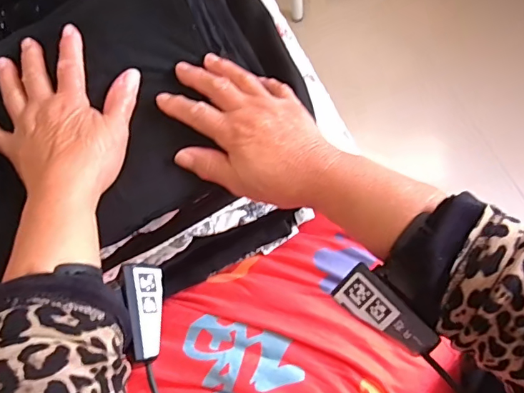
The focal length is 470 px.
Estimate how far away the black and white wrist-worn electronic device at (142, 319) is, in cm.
32.8
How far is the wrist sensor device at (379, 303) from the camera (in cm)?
29.9
